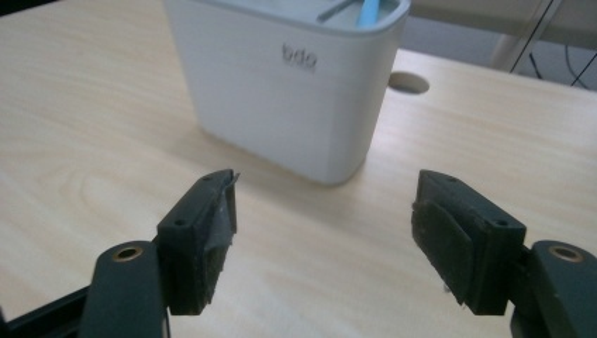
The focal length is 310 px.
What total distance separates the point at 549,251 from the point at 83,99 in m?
0.359

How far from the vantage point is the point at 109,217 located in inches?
7.92

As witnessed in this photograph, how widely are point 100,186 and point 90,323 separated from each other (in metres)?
0.205

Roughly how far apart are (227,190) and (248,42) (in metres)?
0.112

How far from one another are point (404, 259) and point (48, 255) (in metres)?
0.214

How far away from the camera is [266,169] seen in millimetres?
236

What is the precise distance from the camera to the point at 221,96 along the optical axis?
0.216m

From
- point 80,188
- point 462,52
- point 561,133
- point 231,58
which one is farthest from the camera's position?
point 462,52

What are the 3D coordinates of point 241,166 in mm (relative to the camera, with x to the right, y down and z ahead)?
(-44, -1, 237)

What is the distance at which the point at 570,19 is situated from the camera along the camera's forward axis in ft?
3.702

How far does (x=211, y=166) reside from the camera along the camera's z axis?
0.774 feet

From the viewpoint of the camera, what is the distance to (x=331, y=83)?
0.522ft

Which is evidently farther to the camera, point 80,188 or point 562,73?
point 562,73

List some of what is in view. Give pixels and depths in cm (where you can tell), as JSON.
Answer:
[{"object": "holder", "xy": [287, 85], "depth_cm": 17.5}, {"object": "blue stick", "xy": [369, 10]}]

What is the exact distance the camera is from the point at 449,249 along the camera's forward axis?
0.079m

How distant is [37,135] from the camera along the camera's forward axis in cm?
25.5

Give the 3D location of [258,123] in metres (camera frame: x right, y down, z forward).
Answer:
(-0.028, -0.032, 0.213)

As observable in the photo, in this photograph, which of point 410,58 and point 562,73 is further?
point 562,73
